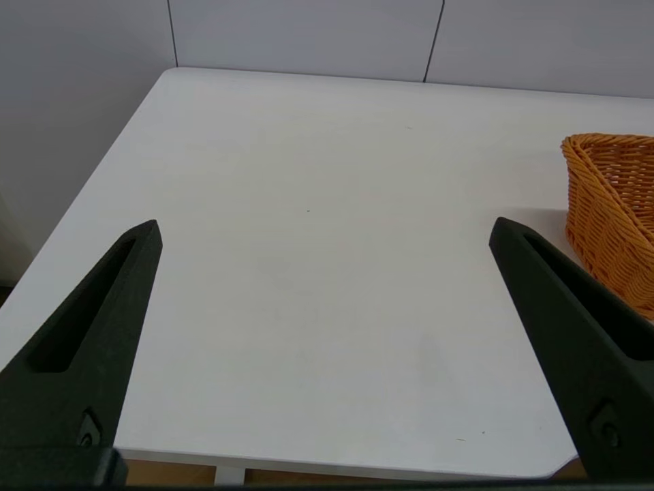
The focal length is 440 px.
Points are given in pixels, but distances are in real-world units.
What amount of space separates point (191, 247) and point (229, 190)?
9.3cm

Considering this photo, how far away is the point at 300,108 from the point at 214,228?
0.270m

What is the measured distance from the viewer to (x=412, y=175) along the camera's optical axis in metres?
0.524

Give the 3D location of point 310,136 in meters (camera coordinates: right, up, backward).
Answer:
(-0.022, 0.139, -0.565)

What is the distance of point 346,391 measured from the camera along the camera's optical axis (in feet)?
1.037

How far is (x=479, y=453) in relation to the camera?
29.8cm

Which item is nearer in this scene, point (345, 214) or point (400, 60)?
point (345, 214)

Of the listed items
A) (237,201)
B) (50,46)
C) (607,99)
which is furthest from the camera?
(607,99)

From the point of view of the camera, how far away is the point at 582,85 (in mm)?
738

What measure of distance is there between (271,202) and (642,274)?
1.070 feet

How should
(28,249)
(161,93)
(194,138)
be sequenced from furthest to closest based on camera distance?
(28,249), (161,93), (194,138)

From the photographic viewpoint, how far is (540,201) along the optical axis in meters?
0.514

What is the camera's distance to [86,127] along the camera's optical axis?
78.4 cm

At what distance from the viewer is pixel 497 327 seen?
0.375 metres

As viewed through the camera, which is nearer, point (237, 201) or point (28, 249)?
point (237, 201)

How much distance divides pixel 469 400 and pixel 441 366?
31 mm

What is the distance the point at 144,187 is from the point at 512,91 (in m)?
0.597

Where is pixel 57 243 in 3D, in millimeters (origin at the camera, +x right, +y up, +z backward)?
(-245, 2, -383)

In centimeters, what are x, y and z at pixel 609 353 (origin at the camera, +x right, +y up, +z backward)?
(5.0, -1.9, -8.0)

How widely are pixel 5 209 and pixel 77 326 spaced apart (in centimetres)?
110.6

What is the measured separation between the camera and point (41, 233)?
99.2 centimetres

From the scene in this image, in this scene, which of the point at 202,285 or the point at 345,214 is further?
the point at 345,214

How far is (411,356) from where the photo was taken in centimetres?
34.5
